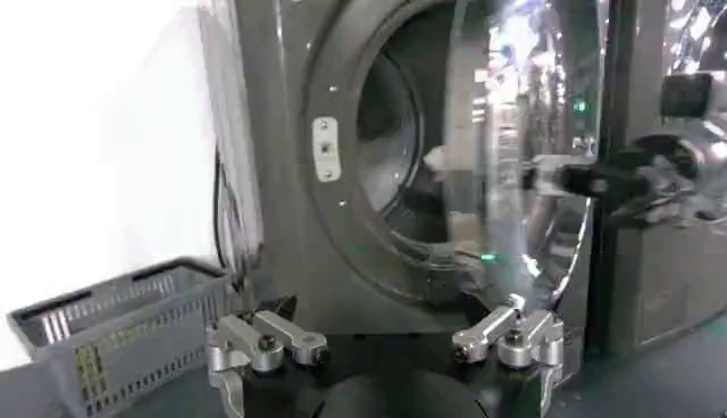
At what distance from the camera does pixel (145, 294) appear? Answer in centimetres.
118.9

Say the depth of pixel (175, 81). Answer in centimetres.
121.6

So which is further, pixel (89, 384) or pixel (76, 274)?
pixel (76, 274)

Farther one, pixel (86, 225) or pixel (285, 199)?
pixel (86, 225)

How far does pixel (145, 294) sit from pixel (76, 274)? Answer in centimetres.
19.9

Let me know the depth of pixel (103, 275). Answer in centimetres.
116.6

